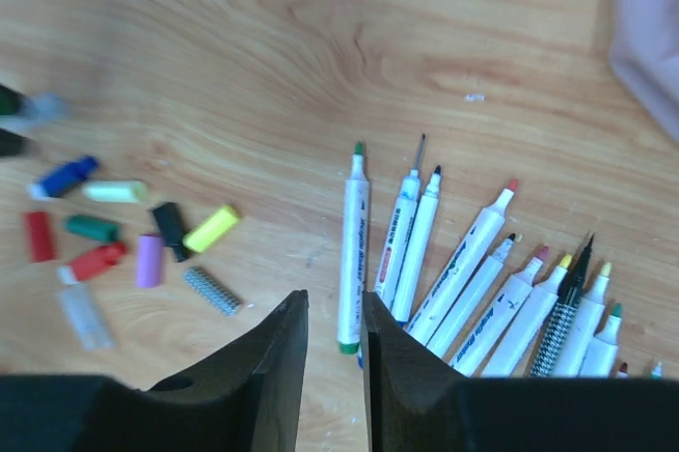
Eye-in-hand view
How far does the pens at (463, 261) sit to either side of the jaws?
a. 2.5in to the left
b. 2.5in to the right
b
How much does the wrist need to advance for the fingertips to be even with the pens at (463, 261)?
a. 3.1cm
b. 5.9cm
b
